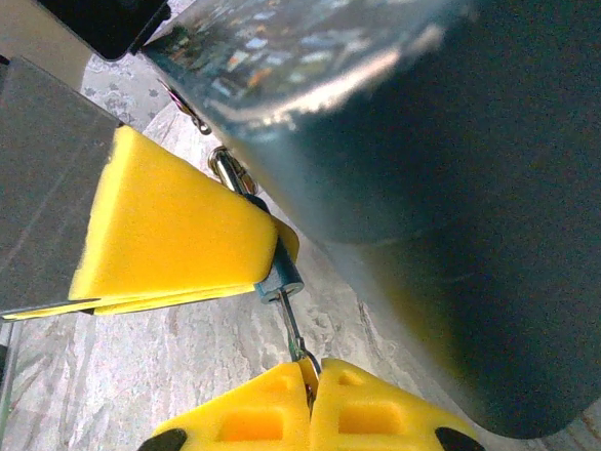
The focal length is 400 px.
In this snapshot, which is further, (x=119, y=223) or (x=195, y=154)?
(x=195, y=154)

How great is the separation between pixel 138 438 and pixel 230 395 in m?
0.140

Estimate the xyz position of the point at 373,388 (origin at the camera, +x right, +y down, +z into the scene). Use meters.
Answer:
(0.014, 0.031, 0.075)

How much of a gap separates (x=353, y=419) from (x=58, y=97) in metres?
0.085

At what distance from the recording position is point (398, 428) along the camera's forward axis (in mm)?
66

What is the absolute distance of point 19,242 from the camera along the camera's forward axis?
7.7cm

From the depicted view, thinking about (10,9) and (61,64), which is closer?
(10,9)

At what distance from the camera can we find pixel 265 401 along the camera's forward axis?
0.072m

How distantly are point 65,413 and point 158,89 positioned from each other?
499mm

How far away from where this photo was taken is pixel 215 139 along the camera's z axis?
338 millimetres

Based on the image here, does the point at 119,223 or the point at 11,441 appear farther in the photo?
the point at 11,441

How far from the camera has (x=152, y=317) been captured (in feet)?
0.779

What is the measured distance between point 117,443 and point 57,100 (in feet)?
0.576

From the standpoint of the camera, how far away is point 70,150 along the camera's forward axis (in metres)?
0.078

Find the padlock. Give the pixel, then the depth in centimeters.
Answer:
(280, 279), 9.2 centimeters

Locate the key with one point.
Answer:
[294,334]

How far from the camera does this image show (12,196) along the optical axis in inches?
3.11

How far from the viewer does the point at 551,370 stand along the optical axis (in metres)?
0.060

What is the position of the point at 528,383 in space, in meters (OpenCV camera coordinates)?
(0.036, 0.025, 0.062)
